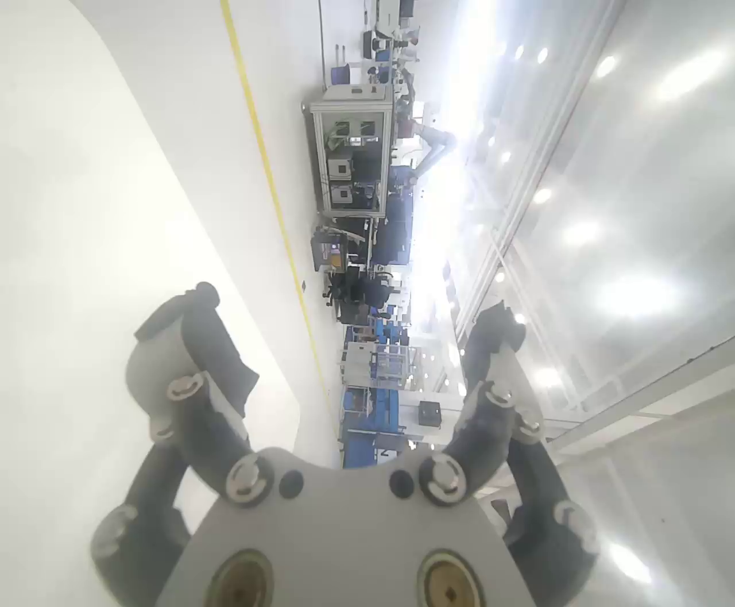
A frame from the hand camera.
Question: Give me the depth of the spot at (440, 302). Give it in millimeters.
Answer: 6730 millimeters

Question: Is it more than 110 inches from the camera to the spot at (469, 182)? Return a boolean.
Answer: true

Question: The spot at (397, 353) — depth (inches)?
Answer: 260.7 inches

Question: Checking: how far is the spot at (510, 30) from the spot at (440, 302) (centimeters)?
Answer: 543.3 centimeters

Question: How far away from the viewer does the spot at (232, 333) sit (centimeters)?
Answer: 44.9 centimeters

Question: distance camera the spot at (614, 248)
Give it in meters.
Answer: 3.812 meters

